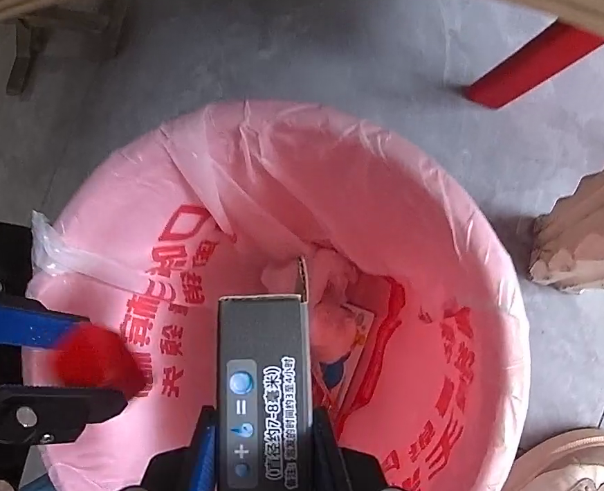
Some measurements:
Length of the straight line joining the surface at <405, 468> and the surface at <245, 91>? 45.6 centimetres.
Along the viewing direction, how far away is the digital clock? Not in frame.
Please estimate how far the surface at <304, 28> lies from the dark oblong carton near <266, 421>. 53.0 centimetres.
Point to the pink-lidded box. Not visible.
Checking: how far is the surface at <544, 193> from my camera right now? 40.8 centimetres.
